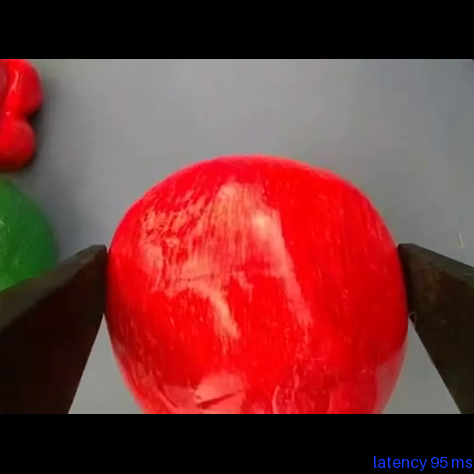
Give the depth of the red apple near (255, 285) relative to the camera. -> Looks like 8.1 cm.
